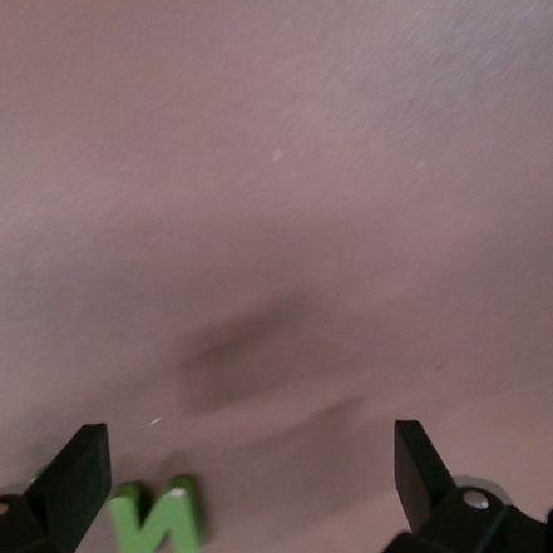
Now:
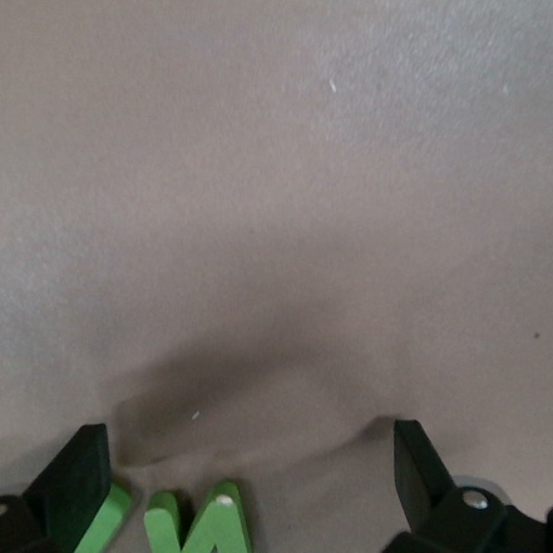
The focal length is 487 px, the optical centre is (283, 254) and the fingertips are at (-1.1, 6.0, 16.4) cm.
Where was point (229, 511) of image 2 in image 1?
[183, 501]
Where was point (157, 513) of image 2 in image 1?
[120, 501]
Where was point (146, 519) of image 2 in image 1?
[110, 506]
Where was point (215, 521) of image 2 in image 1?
[169, 509]
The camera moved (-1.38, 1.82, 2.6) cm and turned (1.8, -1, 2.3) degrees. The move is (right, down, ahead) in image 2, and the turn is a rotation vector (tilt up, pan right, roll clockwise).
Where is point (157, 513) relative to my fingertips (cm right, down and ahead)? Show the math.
Same point in image 1: (120, 501)
Lens distortion: small
Corrected for the turn = (120, 501) rotated by (-1.8, 1, -2.3) degrees = (137, 525)
Shift in x = 137 - 157 = -20 px
Pixels from centre = 137 - 283 = -146 px
Depth = (focal length * move right - pixels from centre * move ahead) / shift = (487 * (-1.38) - (-146) * 2.6) / (-20) = (-672.06 - (-379.6)) / (-20) = -292.46 / (-20) = 14.6 cm
Right of the camera = (x - centre x) * depth / focal length = (157 - 283) * 14.6 / 487 = -3.8 cm
Down from the camera = (y - centre y) * depth / focal length = (513 - 254) * 14.6 / 487 = 7.8 cm
From the fingertips = (right, down, depth) - fingertips = (-3.8, 7.8, 14.6) - (-1.1, 6.0, 16.4) = (-2.7, 1.8, -1.8) cm
Is that point where the fingertips would close? maybe
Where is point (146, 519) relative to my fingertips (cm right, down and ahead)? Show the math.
Same point in image 1: (110, 506)
Lens distortion: small
Corrected for the turn = (110, 506) rotated by (-1.8, 1, -2.3) degrees = (127, 531)
Shift in x = 127 - 146 = -19 px
Pixels from centre = 127 - 283 = -156 px
Depth = (focal length * move right - pixels from centre * move ahead) / shift = (487 * (-1.38) - (-156) * 2.6) / (-19) = (-672.06 - (-405.6)) / (-19) = -266.46 / (-19) = 14.0 cm
Right of the camera = (x - centre x) * depth / focal length = (146 - 283) * 14.0 / 487 = -3.9 cm
Down from the camera = (y - centre y) * depth / focal length = (519 - 254) * 14.0 / 487 = 7.6 cm
From the fingertips = (right, down, depth) - fingertips = (-3.9, 7.6, 14.0) - (-1.1, 6.0, 16.4) = (-2.8, 1.6, -2.4) cm
Is that point where the fingertips would close? maybe
